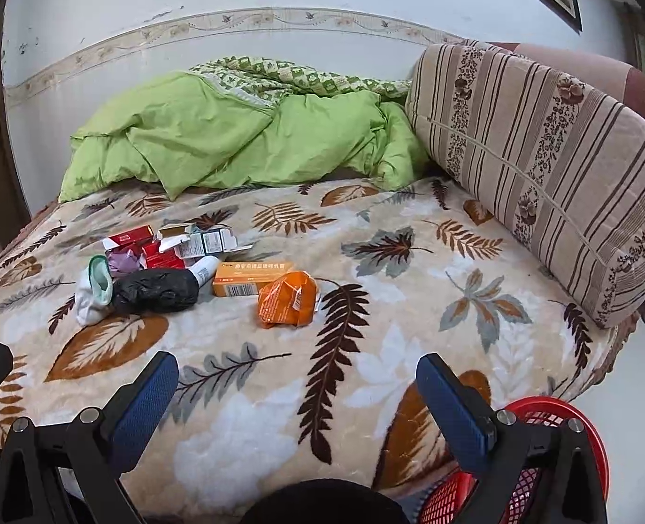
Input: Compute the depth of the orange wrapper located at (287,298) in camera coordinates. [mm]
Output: Its depth is about 302 mm.
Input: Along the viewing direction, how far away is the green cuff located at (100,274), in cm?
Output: 26.2 cm or so.
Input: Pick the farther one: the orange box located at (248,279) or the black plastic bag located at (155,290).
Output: It would be the orange box.
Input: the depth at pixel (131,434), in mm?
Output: Close to 60 mm.
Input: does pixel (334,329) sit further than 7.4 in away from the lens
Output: Yes.
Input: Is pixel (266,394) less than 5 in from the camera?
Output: No.
